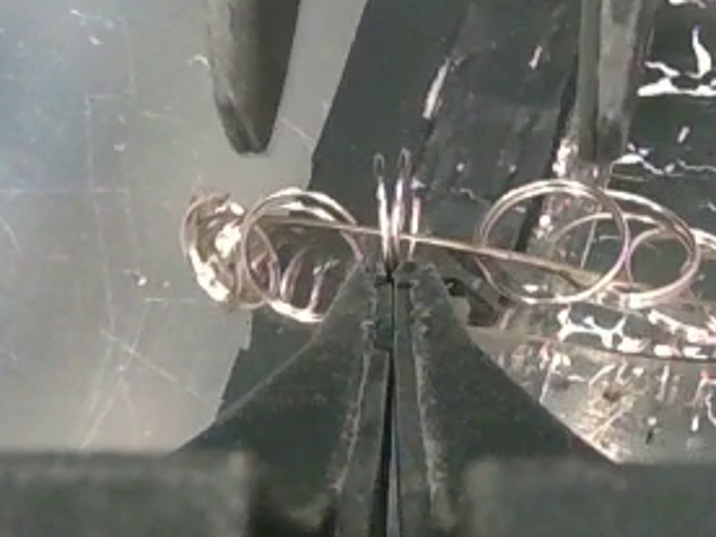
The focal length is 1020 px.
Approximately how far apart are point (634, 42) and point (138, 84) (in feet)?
1.62

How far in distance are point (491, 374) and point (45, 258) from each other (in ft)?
1.70

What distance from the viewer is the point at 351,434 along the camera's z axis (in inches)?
3.39

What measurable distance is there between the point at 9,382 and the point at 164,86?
0.18 meters

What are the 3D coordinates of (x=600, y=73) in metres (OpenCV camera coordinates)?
(0.030, -0.024, 0.124)

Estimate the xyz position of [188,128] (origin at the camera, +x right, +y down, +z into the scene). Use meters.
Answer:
(-0.093, -0.078, 0.560)

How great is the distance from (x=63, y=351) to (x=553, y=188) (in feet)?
0.91

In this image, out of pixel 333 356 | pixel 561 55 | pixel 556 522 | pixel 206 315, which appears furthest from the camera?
pixel 206 315

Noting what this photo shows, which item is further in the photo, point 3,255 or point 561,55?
point 3,255

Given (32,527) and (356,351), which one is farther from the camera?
(356,351)

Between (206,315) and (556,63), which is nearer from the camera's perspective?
(556,63)

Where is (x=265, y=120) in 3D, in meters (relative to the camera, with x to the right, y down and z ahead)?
(-0.013, -0.021, 0.142)

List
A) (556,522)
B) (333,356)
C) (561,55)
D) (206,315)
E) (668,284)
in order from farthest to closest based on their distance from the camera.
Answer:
(206,315) > (561,55) > (668,284) > (333,356) > (556,522)

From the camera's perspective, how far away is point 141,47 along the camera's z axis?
589 millimetres

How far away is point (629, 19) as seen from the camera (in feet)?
0.40

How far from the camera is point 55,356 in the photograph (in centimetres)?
56.1

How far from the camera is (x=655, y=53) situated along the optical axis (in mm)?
454

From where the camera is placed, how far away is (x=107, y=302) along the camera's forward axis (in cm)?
55.5

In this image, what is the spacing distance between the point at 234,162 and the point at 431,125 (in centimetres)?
11.2

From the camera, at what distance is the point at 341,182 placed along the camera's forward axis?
1.670 ft

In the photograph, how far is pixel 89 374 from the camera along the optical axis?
21.59 inches

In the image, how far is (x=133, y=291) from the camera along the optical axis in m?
0.55

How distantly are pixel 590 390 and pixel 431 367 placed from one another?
34.7 centimetres
